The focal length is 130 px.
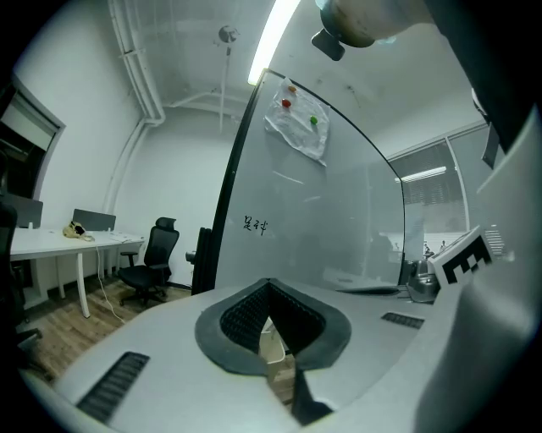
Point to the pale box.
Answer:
[273,343]

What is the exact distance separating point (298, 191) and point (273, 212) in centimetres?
8.5

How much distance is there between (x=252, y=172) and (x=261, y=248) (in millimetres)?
155

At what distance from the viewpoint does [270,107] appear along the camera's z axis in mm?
283

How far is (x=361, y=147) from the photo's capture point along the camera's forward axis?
0.462m

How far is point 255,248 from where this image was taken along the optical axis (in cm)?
24.4

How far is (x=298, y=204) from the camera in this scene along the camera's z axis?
292 mm

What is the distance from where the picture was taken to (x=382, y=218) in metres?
0.498

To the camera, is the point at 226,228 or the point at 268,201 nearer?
the point at 226,228

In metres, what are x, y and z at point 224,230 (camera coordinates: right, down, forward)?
(-0.081, 0.024, 0.224)

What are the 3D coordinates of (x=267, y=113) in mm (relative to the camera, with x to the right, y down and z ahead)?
(-7, -267, 277)

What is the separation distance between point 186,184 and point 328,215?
219.9cm

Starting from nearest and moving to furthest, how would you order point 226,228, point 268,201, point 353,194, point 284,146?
point 226,228, point 268,201, point 284,146, point 353,194

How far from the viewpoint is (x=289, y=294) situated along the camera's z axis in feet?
0.260

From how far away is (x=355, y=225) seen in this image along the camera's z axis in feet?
1.264

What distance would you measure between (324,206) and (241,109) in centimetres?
271.6

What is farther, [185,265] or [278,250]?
[185,265]

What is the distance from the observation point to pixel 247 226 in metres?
0.241
